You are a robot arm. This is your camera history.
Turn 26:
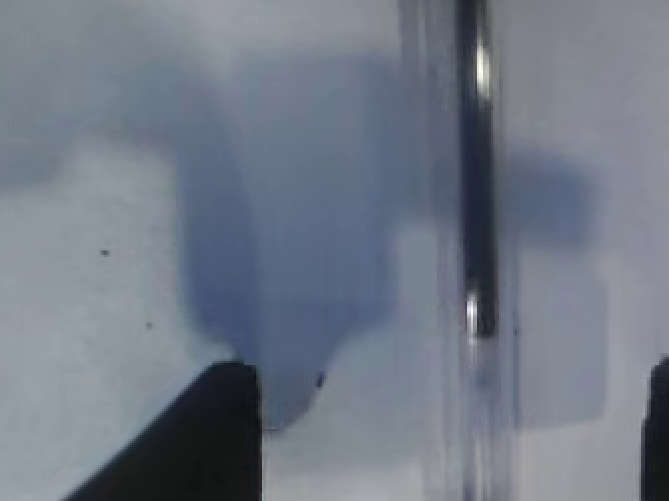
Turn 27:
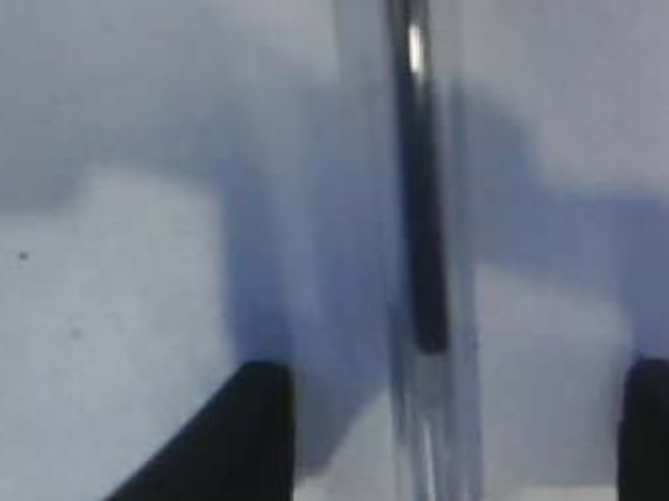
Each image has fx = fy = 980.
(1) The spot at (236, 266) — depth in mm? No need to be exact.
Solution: About 113 millimetres.
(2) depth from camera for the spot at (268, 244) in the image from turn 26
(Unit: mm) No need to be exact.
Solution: About 122 millimetres.
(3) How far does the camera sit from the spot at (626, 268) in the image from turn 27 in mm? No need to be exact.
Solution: About 111 millimetres.
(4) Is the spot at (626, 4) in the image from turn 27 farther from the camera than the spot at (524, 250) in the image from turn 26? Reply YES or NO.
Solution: NO.
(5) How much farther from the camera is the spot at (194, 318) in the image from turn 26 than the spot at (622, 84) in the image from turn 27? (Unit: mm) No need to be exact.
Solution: 23 millimetres.
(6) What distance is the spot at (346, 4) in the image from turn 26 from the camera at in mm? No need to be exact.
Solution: About 110 millimetres.
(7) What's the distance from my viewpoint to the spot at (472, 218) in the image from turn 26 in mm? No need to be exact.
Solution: About 120 millimetres.
